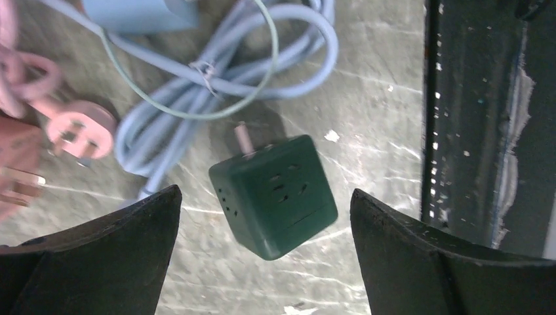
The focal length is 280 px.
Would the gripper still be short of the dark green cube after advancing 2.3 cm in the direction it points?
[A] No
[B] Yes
[A] No
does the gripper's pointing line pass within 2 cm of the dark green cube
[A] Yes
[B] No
[A] Yes
